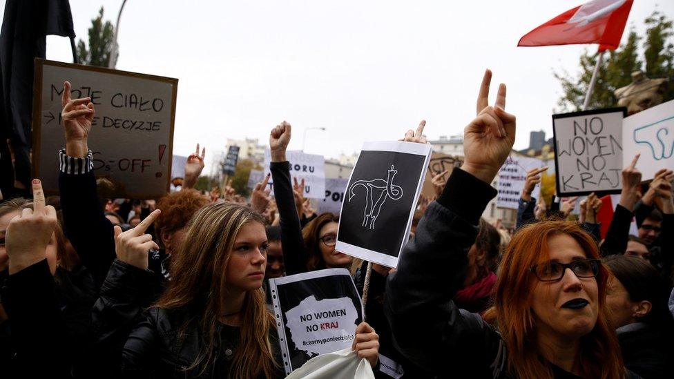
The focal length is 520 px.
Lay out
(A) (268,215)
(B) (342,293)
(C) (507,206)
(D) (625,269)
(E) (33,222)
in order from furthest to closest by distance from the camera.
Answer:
(C) (507,206) → (A) (268,215) → (D) (625,269) → (B) (342,293) → (E) (33,222)

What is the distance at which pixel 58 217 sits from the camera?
3346 millimetres

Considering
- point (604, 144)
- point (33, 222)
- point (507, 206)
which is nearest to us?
point (33, 222)

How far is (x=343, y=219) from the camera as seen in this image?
2471mm

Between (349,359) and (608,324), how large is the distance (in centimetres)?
106

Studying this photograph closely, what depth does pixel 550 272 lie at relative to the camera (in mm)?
1967

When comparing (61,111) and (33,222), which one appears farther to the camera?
(61,111)

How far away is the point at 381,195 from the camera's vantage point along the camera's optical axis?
90.6 inches

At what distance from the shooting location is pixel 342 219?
2.47 m

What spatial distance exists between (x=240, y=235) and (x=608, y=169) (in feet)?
12.6

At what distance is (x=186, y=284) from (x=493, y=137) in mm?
1590

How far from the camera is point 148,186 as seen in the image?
3812 mm

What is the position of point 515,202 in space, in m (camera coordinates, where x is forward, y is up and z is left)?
(8.80, -0.22, -3.04)

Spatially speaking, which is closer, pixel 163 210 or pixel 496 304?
pixel 496 304

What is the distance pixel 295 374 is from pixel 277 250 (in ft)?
6.33

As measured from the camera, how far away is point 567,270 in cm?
195

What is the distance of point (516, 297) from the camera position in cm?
201

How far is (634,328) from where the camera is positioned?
9.12ft

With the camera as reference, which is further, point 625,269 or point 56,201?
point 56,201

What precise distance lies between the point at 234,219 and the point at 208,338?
56 cm

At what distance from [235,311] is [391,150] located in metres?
1.07

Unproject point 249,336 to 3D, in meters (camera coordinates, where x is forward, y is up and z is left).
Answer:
(2.38, -0.68, 0.40)

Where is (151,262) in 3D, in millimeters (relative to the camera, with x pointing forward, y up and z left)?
(3314, -469, 1188)
